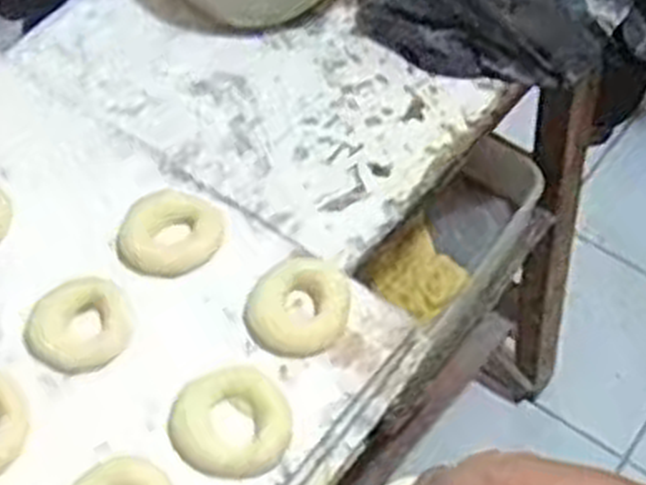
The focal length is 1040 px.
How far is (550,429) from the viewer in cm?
157.8

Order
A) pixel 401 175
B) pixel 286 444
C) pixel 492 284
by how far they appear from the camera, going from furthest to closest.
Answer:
pixel 492 284
pixel 401 175
pixel 286 444

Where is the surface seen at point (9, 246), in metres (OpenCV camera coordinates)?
(-0.230, 0.003, 0.775)

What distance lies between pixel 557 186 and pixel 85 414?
623 millimetres

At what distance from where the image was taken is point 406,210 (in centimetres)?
82.8

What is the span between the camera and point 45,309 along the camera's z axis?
28.49 inches

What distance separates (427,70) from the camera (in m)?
0.905

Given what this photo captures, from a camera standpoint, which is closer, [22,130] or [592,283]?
[22,130]

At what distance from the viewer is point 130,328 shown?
724 millimetres

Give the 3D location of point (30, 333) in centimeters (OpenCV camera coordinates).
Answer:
(-19.8, 6.1, 71.8)

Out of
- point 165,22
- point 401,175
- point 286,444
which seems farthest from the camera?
point 165,22

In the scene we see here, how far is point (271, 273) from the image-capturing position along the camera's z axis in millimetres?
740

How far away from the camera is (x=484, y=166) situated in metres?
1.086

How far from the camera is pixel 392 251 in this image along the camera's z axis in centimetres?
102.3

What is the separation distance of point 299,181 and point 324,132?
0.055m

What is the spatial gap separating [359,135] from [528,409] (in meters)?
0.838

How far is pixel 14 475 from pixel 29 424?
1.37 inches

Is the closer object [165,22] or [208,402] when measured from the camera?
[208,402]

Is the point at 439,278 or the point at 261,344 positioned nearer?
the point at 261,344

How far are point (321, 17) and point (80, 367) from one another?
428 millimetres

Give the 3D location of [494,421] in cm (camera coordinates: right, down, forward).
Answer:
(25.8, 27.0, 156.7)

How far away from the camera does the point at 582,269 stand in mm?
1696

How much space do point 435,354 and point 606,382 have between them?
0.695 m
